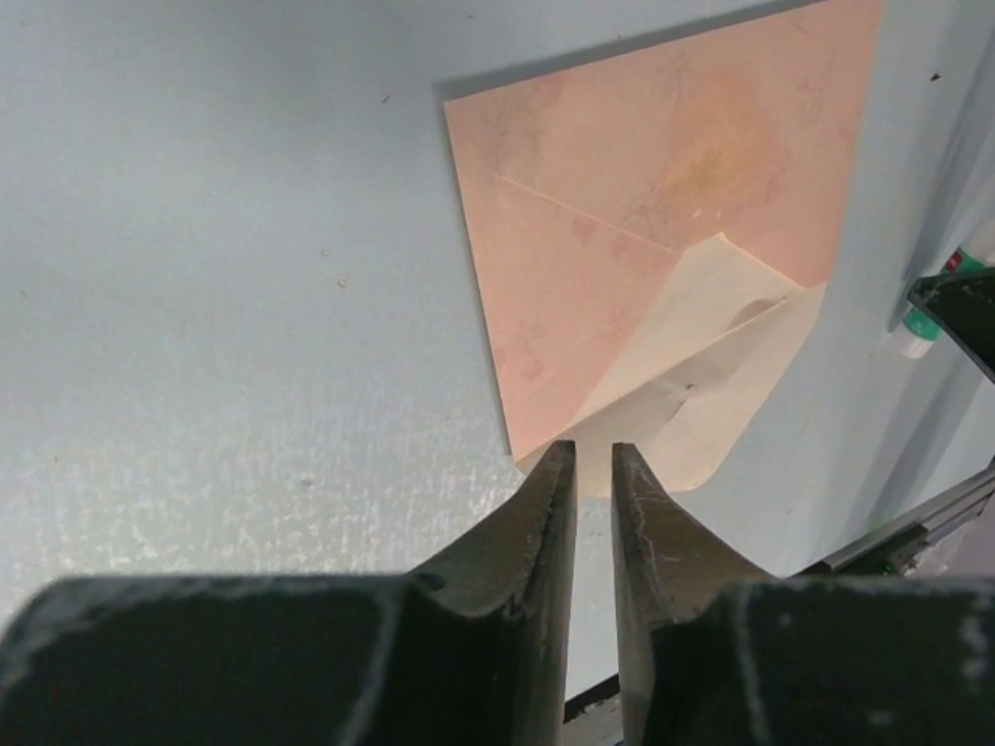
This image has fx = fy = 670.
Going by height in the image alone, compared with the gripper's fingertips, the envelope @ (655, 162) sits higher.
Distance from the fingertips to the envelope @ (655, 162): 9.2 centimeters.
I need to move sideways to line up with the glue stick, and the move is 19.0 centimeters right.
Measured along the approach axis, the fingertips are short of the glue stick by 17.4 centimeters.
